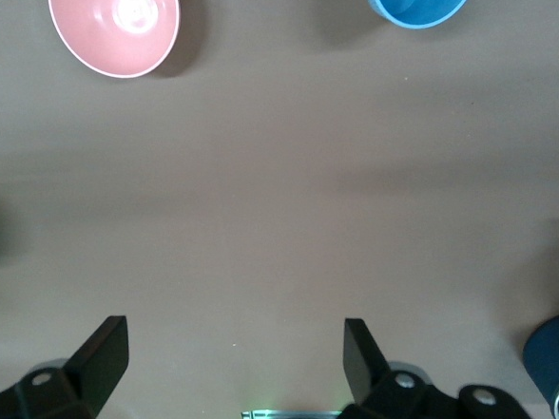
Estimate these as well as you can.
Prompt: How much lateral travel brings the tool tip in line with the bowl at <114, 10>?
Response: For the bowl at <114, 10>: 0.155 m to the left.

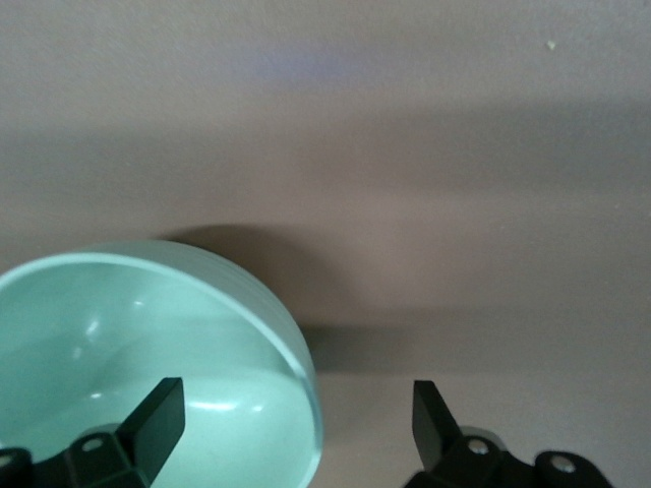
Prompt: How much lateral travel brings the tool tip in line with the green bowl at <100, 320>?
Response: For the green bowl at <100, 320>: 0.093 m to the left.

